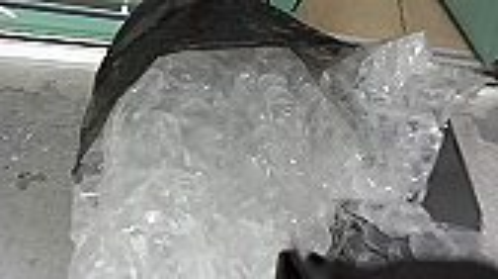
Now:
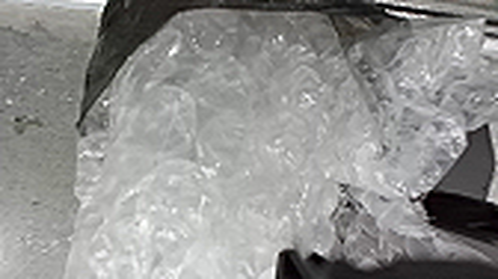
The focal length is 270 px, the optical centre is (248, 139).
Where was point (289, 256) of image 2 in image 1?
on the gripper
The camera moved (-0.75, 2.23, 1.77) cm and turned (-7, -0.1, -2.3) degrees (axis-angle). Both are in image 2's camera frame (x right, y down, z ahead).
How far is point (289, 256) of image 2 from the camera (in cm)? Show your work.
In image 1: it moves with the camera, so can't triangulate
Estimated depth ≈ 11.8 cm
